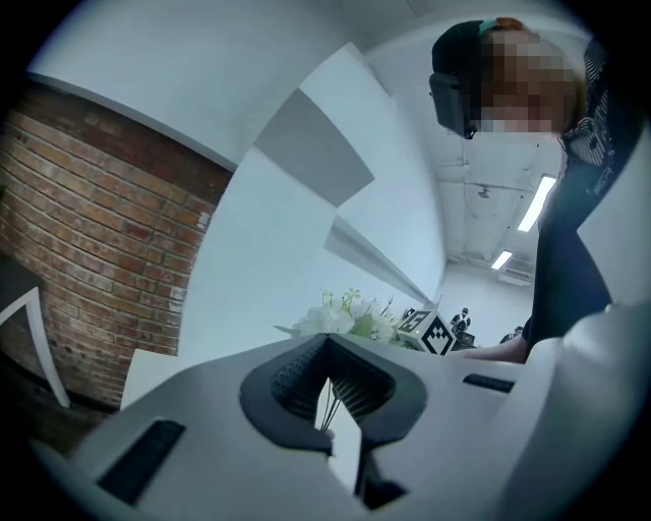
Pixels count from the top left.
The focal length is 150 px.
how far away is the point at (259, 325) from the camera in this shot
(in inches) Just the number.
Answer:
21.4
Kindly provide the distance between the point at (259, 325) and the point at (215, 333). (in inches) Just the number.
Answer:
6.5
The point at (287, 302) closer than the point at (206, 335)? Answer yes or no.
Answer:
No
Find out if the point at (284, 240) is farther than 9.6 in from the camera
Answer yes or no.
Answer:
Yes
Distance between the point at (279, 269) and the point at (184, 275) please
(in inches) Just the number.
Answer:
15.4
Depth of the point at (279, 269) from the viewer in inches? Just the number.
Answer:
21.9
